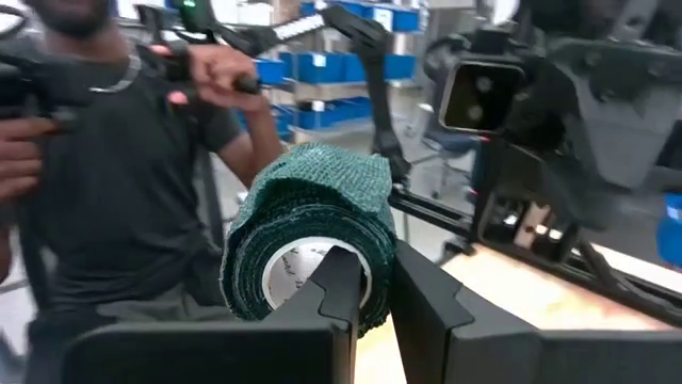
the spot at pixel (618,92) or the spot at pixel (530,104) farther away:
The spot at pixel (530,104).
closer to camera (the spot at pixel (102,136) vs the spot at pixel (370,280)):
The spot at pixel (370,280).
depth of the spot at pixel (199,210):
79 centimetres.
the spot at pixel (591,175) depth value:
13 centimetres.
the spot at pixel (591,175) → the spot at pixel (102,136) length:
71 centimetres.
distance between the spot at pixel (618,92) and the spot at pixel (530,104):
4 centimetres.
